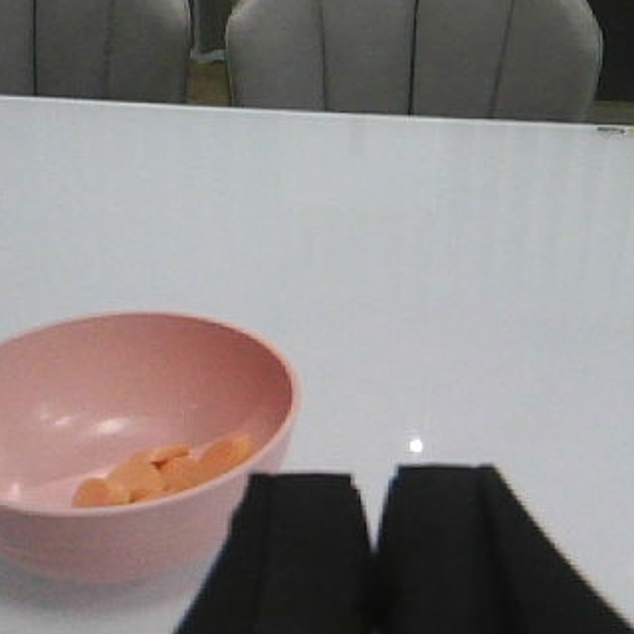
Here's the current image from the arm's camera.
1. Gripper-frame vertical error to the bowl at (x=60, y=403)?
down 11.7 centimeters
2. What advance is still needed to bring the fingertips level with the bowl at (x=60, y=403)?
25.6 centimeters
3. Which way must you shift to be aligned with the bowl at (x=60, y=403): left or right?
left
